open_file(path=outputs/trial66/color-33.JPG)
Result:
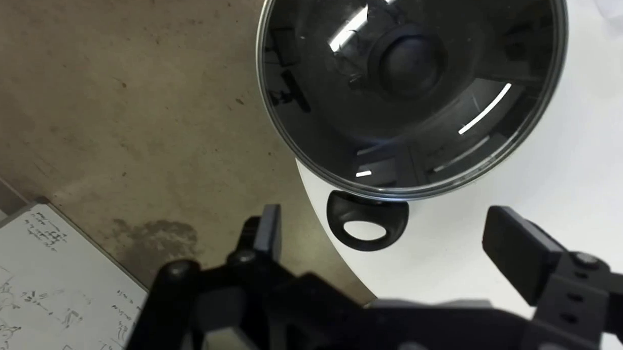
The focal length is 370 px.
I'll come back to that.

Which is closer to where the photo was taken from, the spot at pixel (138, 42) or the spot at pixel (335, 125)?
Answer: That would be the spot at pixel (335, 125).
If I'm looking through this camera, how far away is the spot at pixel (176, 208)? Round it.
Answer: 1.6m or so.
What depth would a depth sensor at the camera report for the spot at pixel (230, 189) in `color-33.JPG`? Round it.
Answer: Maybe 1.5m.
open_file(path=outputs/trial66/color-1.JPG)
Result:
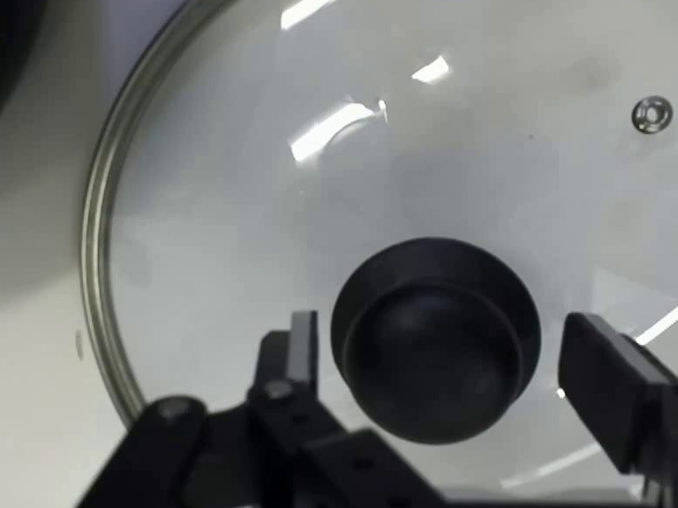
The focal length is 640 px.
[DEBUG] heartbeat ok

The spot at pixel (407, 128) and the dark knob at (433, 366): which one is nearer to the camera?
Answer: It's the dark knob at (433, 366).
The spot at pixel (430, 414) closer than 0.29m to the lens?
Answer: yep
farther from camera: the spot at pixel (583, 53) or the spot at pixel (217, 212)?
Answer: My answer is the spot at pixel (217, 212).
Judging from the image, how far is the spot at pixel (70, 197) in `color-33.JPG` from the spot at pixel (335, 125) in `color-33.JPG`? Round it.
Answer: Somewhere around 1.6m.
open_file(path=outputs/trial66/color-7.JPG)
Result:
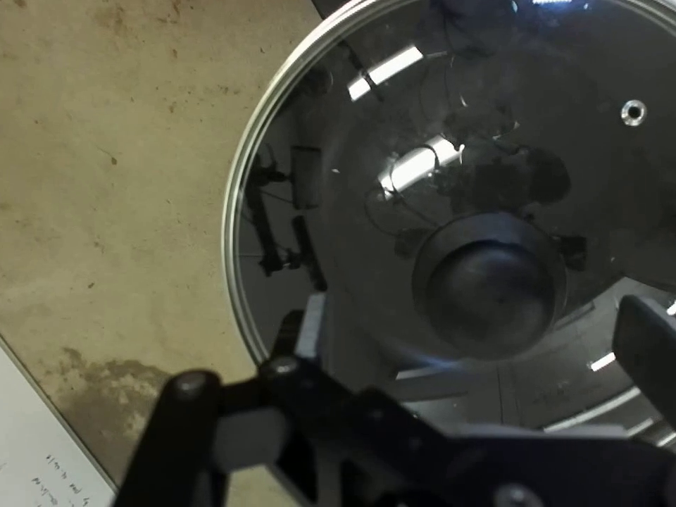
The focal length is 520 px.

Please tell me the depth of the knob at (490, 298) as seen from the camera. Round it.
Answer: The depth is 0.2m.
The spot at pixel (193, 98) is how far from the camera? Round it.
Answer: It's roughly 1.2m from the lens.
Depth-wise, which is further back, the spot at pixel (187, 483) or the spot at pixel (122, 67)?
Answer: The spot at pixel (122, 67) is the farther one.
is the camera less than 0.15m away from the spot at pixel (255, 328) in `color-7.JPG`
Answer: nope
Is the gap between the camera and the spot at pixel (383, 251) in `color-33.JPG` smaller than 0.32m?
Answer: nope
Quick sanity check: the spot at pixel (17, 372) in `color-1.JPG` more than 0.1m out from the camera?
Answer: yep
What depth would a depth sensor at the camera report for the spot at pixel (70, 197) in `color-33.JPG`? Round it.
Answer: About 1.6m from the camera.
